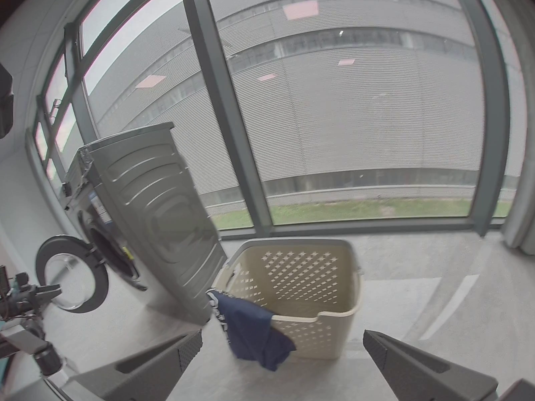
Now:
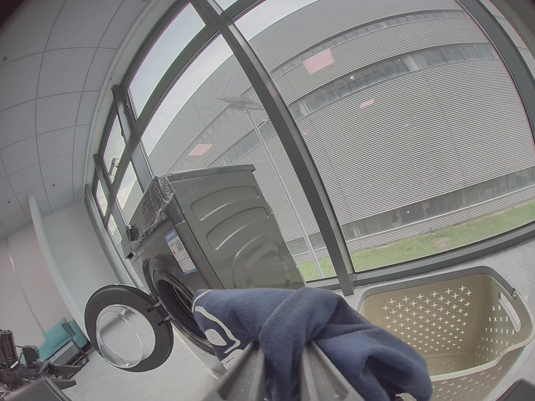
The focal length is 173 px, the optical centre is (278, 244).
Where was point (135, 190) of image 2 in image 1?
[73, 133]
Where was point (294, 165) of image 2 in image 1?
[219, 121]
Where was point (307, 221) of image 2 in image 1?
[233, 173]
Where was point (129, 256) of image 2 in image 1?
[66, 209]
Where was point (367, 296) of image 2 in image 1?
[247, 247]
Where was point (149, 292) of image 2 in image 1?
[85, 239]
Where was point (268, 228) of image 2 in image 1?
[180, 181]
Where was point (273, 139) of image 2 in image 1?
[207, 90]
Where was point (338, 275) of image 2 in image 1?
[255, 225]
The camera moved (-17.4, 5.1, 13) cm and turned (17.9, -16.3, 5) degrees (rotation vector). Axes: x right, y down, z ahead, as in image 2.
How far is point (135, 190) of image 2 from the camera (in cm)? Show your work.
Same point in image 1: (73, 133)
Lens distortion: too large to triangulate
Depth ~ 174.8 cm
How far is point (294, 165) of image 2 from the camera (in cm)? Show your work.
Same point in image 1: (219, 121)
Lens distortion: too large to triangulate
Depth ~ 79.8 cm
